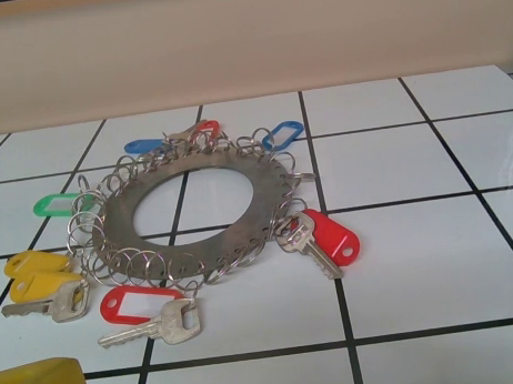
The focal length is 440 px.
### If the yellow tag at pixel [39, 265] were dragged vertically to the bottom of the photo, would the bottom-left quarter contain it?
yes

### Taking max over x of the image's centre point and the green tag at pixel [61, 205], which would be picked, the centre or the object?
the centre

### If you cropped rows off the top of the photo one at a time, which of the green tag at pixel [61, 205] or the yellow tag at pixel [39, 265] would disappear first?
the green tag

